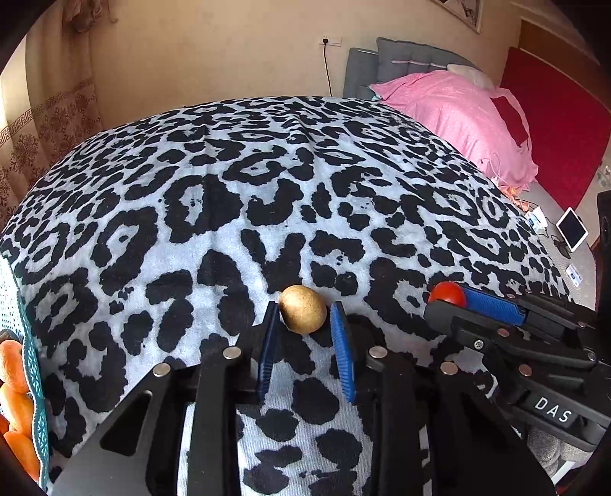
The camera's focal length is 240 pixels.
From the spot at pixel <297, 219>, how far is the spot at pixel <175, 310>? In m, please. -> Roughly 0.11 meters.
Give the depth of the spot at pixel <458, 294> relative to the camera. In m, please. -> Roughly 0.12 meters.
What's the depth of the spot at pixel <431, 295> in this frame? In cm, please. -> Roughly 12 centimeters.
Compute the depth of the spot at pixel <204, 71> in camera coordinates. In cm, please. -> Roughly 103 centimeters.
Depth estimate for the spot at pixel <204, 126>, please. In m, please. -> Roughly 0.28 meters.
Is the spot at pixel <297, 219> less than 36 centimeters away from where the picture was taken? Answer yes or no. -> Yes.
